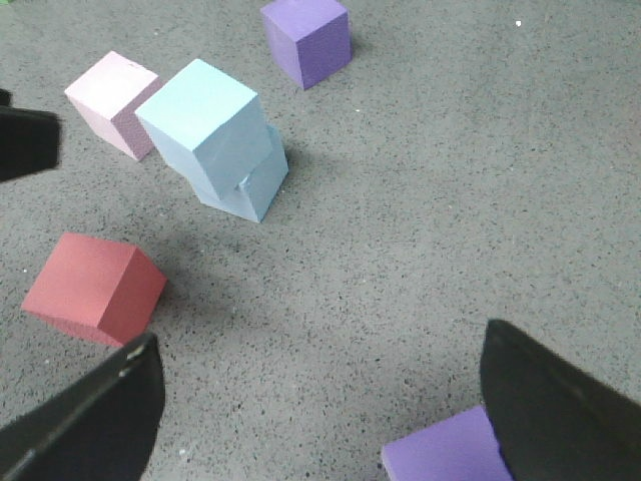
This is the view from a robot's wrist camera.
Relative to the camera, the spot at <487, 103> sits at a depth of 0.465 m.
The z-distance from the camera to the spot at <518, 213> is 0.406 m.
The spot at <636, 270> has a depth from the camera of 0.373 m.
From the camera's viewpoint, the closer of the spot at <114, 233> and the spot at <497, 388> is the spot at <497, 388>.
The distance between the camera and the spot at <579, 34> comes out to 0.496 m.
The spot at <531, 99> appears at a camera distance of 0.462 m.
